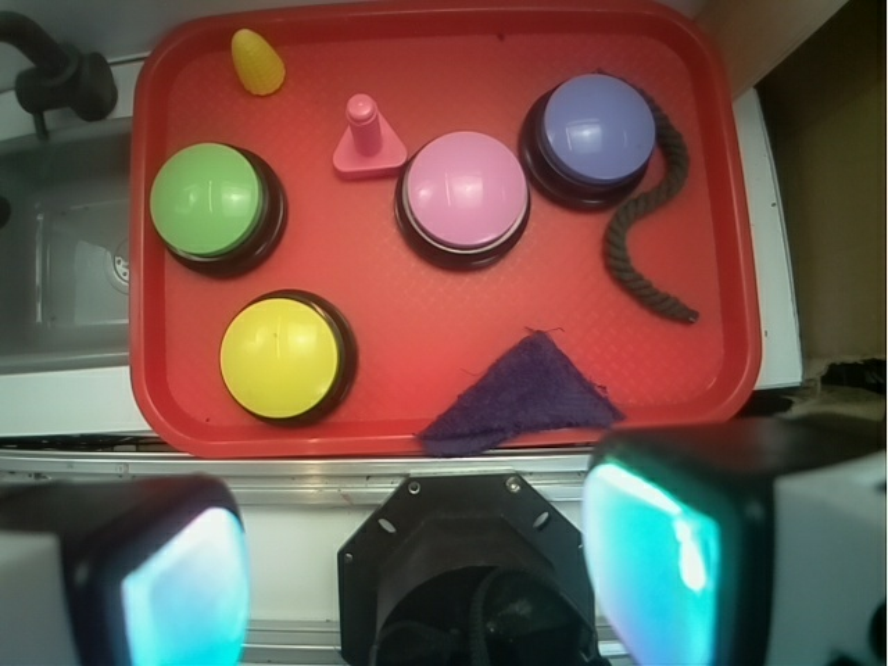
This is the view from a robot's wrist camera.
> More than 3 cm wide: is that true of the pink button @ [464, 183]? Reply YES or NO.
YES
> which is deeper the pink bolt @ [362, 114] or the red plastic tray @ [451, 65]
The red plastic tray is the more distant one.
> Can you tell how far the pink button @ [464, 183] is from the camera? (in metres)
About 0.268 m from the camera.
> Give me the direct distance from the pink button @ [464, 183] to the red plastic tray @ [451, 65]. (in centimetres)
Best guess: 10.5 cm.
